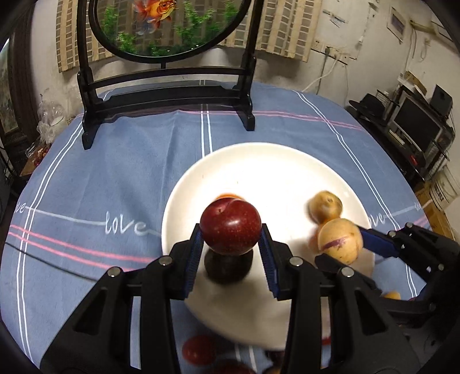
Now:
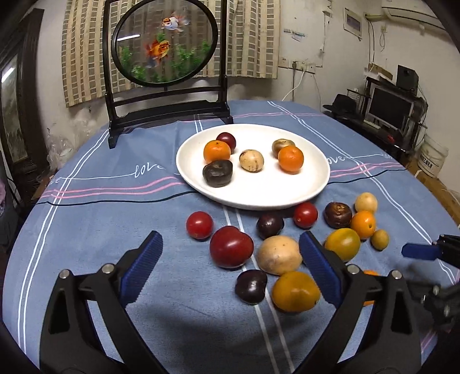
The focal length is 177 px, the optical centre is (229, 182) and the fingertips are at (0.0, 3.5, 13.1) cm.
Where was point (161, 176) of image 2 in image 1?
[138, 250]
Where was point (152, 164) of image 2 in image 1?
[127, 220]
